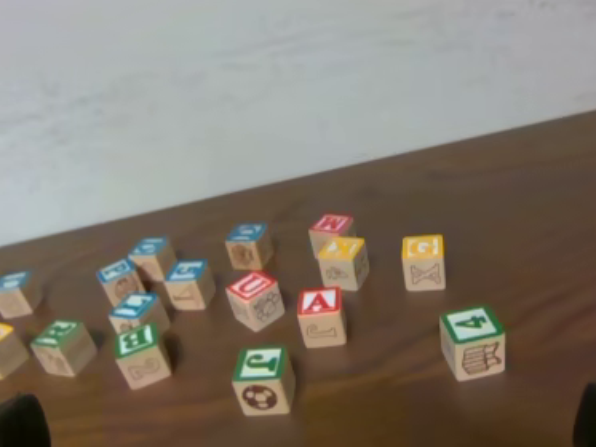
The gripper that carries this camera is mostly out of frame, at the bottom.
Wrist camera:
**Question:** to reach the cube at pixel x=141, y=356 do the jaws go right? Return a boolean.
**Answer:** false

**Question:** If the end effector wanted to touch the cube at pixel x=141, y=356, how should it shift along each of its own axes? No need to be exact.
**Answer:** left by 4 in, down by 6 in, forward by 9 in

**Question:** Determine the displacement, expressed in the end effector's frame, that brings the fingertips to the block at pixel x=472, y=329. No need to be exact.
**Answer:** right by 4 in, down by 4 in, forward by 7 in

